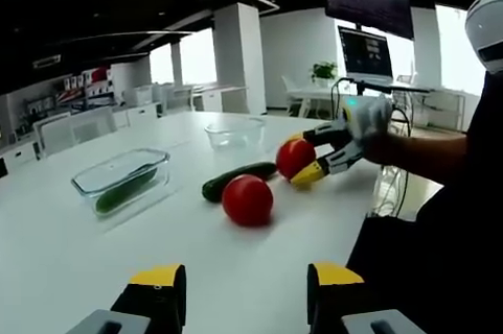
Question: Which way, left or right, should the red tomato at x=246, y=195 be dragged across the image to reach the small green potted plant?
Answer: right

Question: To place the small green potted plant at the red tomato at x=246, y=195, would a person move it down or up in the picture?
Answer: down

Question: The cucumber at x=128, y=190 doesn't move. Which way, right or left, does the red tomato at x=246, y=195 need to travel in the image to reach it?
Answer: left

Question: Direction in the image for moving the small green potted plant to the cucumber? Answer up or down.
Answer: down

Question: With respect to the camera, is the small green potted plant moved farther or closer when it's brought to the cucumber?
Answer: closer

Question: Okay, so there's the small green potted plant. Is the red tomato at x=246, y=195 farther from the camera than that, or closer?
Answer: closer

